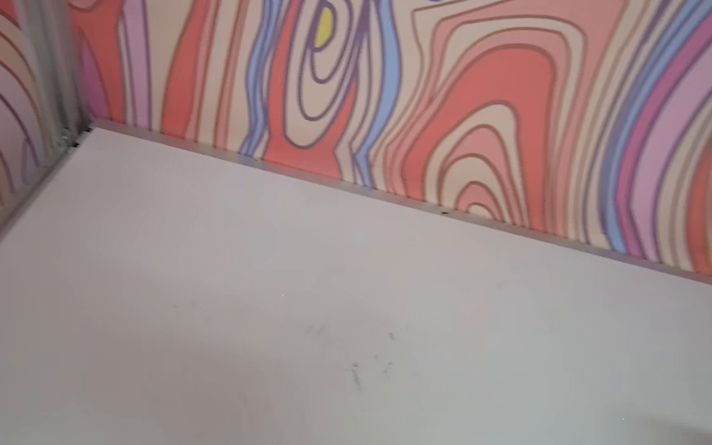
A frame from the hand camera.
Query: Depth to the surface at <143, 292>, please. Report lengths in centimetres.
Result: I'd say 31.4 cm.
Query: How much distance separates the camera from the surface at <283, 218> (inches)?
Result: Its depth is about 16.5 in.
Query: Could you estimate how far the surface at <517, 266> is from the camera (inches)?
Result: Its depth is about 18.3 in.
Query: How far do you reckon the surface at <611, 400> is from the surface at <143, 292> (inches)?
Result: Roughly 15.2 in.
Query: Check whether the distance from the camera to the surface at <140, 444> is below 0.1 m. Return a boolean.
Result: false
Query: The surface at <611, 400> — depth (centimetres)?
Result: Looks like 37.9 cm.
